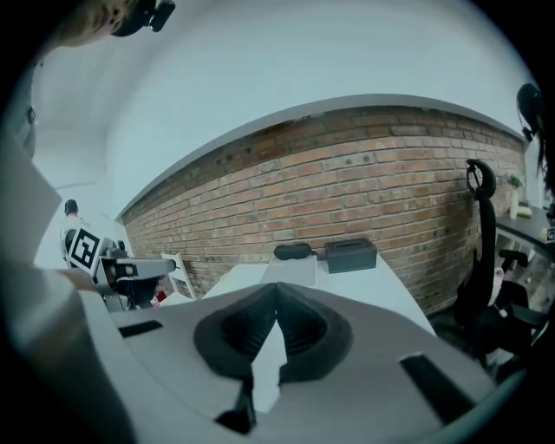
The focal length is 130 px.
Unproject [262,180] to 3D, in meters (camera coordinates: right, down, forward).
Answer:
(-0.072, -0.192, 0.626)

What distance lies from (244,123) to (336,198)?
49.9 cm

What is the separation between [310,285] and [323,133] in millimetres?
607

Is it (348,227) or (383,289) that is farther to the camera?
(348,227)

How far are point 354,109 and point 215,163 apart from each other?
2.486ft

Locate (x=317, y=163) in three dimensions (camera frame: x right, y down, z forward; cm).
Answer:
(18.1, -25.1, 54.1)

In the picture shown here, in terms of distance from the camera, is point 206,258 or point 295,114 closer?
point 295,114

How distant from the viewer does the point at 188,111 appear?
491 mm

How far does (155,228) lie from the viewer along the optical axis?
1.012 meters

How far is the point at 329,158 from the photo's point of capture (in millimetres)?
524

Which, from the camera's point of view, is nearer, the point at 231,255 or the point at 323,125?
the point at 323,125

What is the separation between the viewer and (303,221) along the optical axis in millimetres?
615

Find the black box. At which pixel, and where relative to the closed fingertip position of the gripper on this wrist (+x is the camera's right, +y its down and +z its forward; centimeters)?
(352, 256), offset (30.5, 9.1, 36.0)

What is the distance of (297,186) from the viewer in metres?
0.587

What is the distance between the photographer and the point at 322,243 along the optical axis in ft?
2.011

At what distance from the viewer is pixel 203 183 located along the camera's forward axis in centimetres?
72.8

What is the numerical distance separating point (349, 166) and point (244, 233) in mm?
621

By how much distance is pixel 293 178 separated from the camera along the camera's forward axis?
1.918 ft
